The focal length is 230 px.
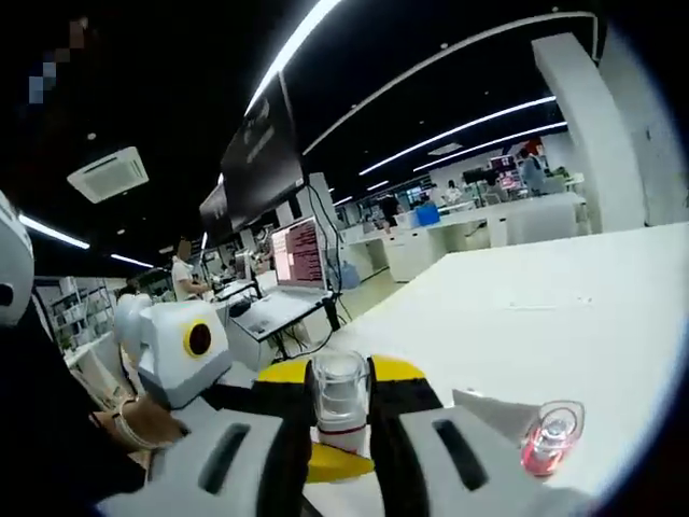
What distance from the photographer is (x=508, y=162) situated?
10.947 feet

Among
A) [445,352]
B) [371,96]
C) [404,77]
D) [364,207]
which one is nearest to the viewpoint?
[445,352]

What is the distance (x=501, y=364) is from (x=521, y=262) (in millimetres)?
550

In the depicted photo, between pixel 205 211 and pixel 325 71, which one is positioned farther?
pixel 325 71

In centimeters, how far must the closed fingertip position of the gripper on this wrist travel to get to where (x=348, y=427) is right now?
4.8

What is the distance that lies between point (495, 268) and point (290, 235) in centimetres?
76.2

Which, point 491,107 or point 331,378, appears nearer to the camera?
point 331,378

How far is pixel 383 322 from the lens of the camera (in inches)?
25.60

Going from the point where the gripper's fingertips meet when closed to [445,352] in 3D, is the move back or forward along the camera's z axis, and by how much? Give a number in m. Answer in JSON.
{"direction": "forward", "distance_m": 0.278}

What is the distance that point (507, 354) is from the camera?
30.5 cm

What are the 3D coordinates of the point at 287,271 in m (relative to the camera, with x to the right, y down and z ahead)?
(-0.198, 0.052, 0.816)

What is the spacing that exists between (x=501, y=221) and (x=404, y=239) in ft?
4.316

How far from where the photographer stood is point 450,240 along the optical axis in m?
2.892

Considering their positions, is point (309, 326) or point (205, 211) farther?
point (309, 326)

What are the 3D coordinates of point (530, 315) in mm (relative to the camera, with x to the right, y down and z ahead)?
(427, 130, 369)

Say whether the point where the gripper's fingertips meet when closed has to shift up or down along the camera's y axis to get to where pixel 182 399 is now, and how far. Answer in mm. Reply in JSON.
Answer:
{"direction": "down", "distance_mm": 39}

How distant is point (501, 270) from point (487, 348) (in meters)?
0.436

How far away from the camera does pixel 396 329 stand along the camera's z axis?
1.905ft

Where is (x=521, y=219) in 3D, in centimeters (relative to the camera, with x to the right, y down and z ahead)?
(96.0, -20.7, 91.8)

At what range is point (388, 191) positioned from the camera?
5.109 m

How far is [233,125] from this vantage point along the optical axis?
6.763ft

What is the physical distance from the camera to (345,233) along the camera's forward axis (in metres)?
3.983

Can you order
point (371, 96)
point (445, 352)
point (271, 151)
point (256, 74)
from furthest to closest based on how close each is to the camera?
point (371, 96) > point (256, 74) > point (271, 151) > point (445, 352)

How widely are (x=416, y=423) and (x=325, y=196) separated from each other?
484.8cm

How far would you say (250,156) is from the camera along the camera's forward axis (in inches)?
24.83

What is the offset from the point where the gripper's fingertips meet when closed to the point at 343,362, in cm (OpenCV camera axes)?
(-1.0, -0.1, -1.8)

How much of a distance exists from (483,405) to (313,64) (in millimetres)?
2528
